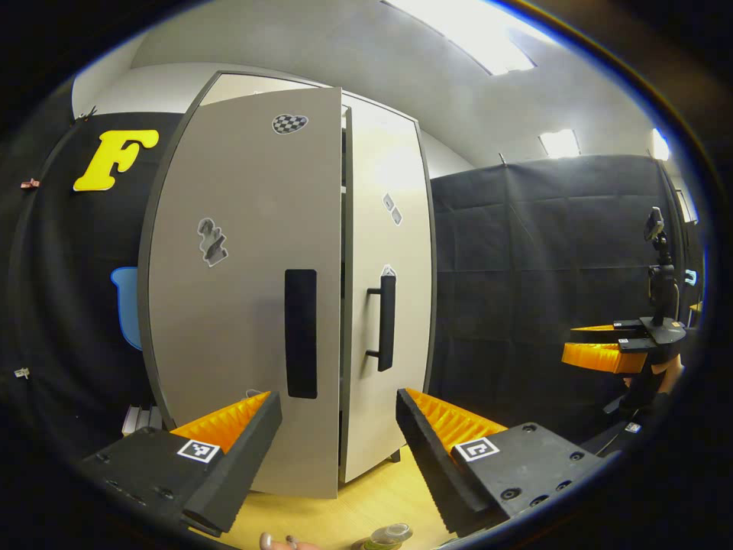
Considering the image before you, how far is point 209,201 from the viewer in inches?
8.79

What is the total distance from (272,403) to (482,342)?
116.5 cm

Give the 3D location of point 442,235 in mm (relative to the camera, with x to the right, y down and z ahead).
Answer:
(425, -245, 1296)

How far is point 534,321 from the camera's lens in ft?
3.082

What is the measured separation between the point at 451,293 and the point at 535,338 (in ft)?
1.708

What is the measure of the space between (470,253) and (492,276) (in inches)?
6.93

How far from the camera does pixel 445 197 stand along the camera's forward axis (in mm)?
1312

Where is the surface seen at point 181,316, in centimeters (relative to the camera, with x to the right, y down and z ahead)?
(-20.4, 5.3, 21.1)

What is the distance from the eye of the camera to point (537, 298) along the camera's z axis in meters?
0.951

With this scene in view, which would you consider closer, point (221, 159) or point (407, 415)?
point (407, 415)

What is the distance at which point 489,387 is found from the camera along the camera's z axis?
98.1cm

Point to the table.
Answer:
[376,497]

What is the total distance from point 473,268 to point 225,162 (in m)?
1.179

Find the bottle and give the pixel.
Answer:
(389, 535)

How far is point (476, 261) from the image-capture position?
3.786 ft

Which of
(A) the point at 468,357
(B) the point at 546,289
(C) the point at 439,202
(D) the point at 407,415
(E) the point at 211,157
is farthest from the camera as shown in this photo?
(C) the point at 439,202

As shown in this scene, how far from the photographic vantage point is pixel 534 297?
0.961m

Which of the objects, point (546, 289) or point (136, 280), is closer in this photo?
point (136, 280)

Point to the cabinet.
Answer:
(308,290)

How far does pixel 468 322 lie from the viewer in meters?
1.129
